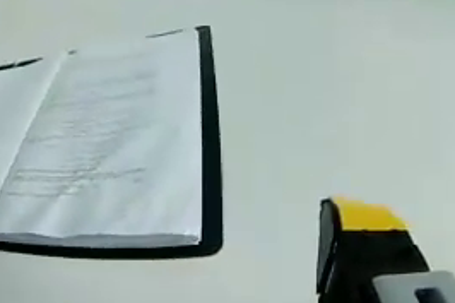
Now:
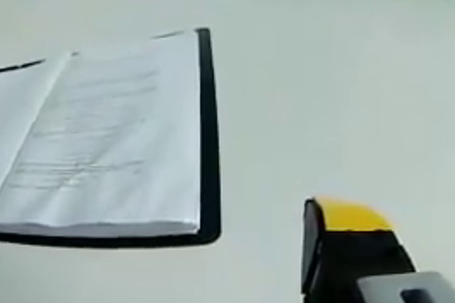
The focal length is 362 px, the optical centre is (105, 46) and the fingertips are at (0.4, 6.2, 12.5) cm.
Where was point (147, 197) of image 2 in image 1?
[148, 208]
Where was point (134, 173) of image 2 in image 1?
[134, 182]
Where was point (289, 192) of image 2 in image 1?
[291, 199]
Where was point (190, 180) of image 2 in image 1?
[192, 189]
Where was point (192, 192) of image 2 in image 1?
[194, 202]
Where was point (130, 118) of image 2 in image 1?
[130, 123]
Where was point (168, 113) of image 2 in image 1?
[169, 117]
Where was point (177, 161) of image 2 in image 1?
[178, 169]
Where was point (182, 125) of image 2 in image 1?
[183, 130]
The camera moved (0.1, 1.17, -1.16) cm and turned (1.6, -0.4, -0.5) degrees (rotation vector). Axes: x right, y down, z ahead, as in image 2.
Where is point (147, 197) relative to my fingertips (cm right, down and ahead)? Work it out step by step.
Same point in image 1: (148, 208)
Lens distortion: large, but it has little effect on this depth
Without the rotation = (148, 208) rotated by (-1.6, 0.4, 0.5) degrees = (150, 221)
Disparity in y = 221 − 197 = 24 px
Pixels from centre = 221 − 46 = 175 px
Depth = (focal length × move down − pixels from centre × move ahead) ÷ disparity = (362 × 1.17 − 175 × (-1.16)) ÷ 24 = (423.54 − (-203)) ÷ 24 = 626.54 ÷ 24 = 26.1 cm
Right of the camera ≈ 3.2 cm
Down from the camera ≈ 11.7 cm
Offset = (right, down, depth) − fingertips = (3.2, 11.7, 26.1) − (0.4, 6.2, 12.5) = (2.8, 5.5, 13.6) cm
Between the fingers? no
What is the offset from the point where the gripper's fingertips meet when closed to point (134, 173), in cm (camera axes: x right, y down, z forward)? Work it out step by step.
Same point in image 1: (134, 182)
Lens distortion: small
Without the rotation = (134, 182) rotated by (-1.6, 0.4, 0.5) degrees = (136, 194)
Disparity in y = 194 − 173 = 21 px
Pixels from centre = 194 − 46 = 148 px
Depth = (focal length × move down − pixels from centre × move ahead) ÷ disparity = (362 × 1.17 − 148 × (-1.16)) ÷ 21 = (423.54 − (-171.68)) ÷ 21 = 595.22 ÷ 21 = 28.3 cm
Right of the camera ≈ 2.4 cm
Down from the camera ≈ 10.4 cm
Offset = (right, down, depth) − fingertips = (2.4, 10.4, 28.3) − (0.4, 6.2, 12.5) = (2.0, 4.2, 15.8) cm
Between the fingers? no
